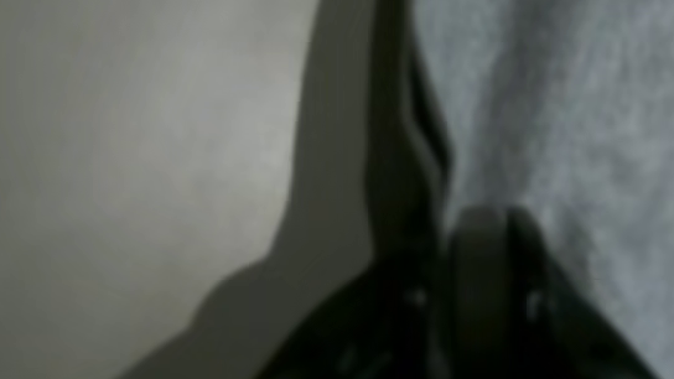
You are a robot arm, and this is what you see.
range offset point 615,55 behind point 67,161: 53 millimetres.
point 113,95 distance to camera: 102 millimetres.
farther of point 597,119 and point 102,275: Point 597,119.
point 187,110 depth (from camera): 106 millimetres.
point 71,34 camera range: 101 millimetres.
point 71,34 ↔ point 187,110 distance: 17 millimetres.
